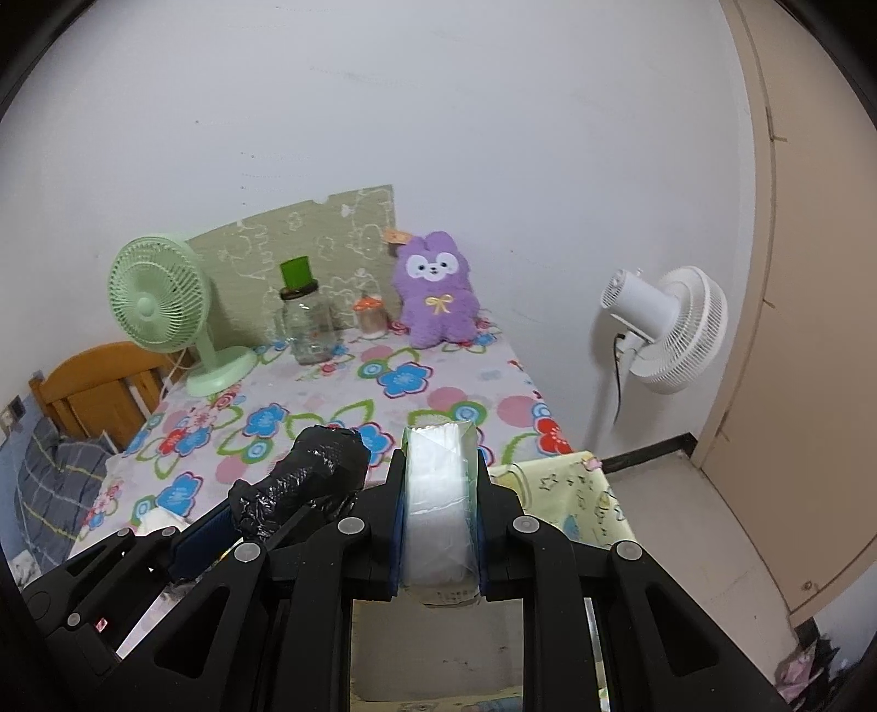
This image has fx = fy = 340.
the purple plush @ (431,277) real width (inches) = 4.9
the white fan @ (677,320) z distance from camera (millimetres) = 547
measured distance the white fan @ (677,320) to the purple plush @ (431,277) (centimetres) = 49.9
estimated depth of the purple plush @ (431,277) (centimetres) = 56.9
